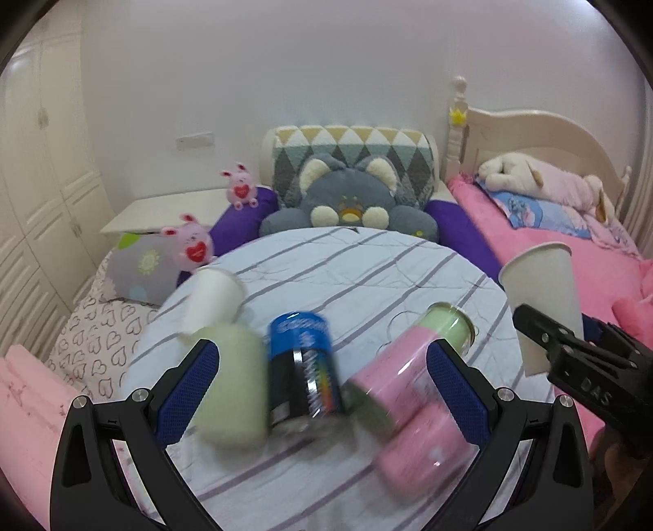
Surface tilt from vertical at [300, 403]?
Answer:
78°
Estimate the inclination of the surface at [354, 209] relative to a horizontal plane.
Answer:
55°
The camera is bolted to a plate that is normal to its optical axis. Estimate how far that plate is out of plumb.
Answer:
40°
